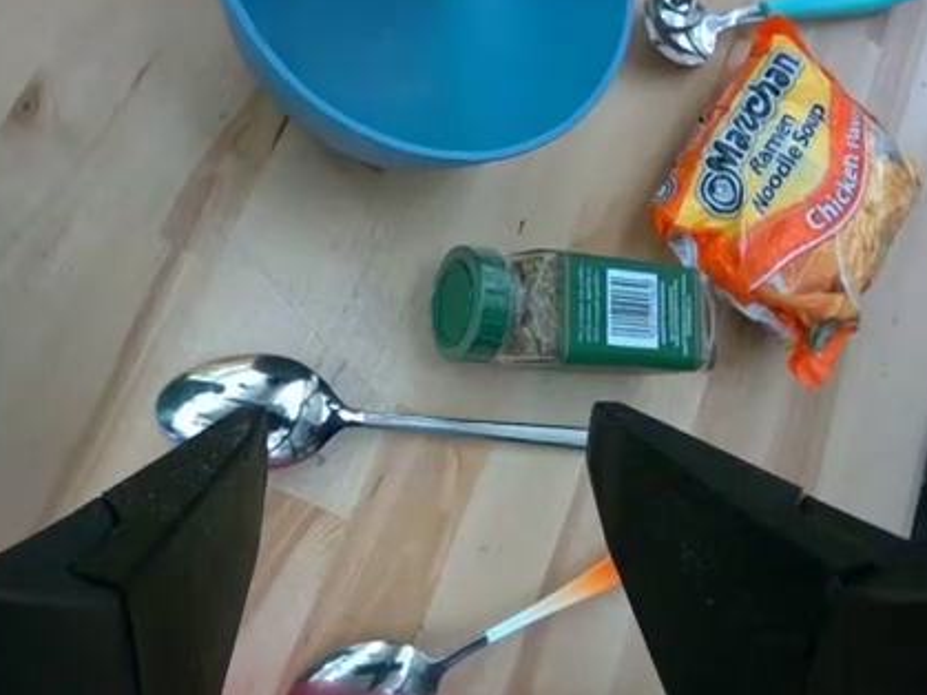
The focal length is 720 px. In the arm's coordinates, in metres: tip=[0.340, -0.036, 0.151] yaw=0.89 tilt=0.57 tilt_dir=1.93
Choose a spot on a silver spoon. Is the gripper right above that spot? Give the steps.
Silver spoon: pixel (259, 379)
Going straight down, the gripper lands at: (259, 416)
Gap right in the image ≈ -0.001 m
Gap up in the image ≈ 0.014 m
Image right, in the arm's axes = (cos(yaw), sin(yaw)) = (cos(0.89), sin(0.89)) = (0.629, 0.777)
Image up, in the arm's axes = (-sin(yaw), cos(yaw)) = (-0.777, 0.629)
Move = gap right · image right + gap up · image up = -0.001 · (0.629, 0.777) + 0.014 · (-0.777, 0.629) = (-0.012, 0.008) m
Target = tip + move = (0.340, -0.036) + (-0.012, 0.008) = (0.328, -0.028) m
Length of the move = √((-0.012)² + 0.008²) = 0.014 m
Lined up (within 0.02 m)? 0.014 < 0.02, so yes
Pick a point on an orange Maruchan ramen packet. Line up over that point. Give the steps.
Orange Maruchan ramen packet: pixel (786, 198)
Going straight down, the gripper lands at: (259, 416)
Gap right in the image ≈ 0.219 m
Gap up in the image ≈ 0.091 m
Image right, in the arm's axes = (cos(yaw), sin(yaw)) = (cos(0.89), sin(0.89)) = (0.629, 0.777)
Image up, in the arm's axes = (-sin(yaw), cos(yaw)) = (-0.777, 0.629)
Move = gap right · image right + gap up · image up = 0.219 · (0.629, 0.777) + 0.091 · (-0.777, 0.629) = (0.067, 0.227) m
Target = tip + move = (0.340, -0.036) + (0.067, 0.227) = (0.407, 0.191) m
Length of the move = √(0.067² + 0.227²) = 0.237 m
Lined up before moving (within 0.02 m)? 0.237 ≥ 0.02, so no
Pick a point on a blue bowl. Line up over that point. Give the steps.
Blue bowl: pixel (432, 14)
Going straight down, the gripper lands at: (259, 416)
Gap right in the image ≈ 0.067 m
Gap up in the image ≈ 0.165 m
Image right, in the arm's axes = (cos(yaw), sin(yaw)) = (cos(0.89), sin(0.89)) = (0.629, 0.777)
Image up, in the arm's axes = (-sin(yaw), cos(yaw)) = (-0.777, 0.629)
Move = gap right · image right + gap up · image up = 0.067 · (0.629, 0.777) + 0.165 · (-0.777, 0.629) = (-0.086, 0.156) m
Target = tip + move = (0.340, -0.036) + (-0.086, 0.156) = (0.254, 0.120) m
Length of the move = √((-0.086)² + 0.156²) = 0.178 m
Lined up before moving (within 0.02 m)? 0.178 ≥ 0.02, so no
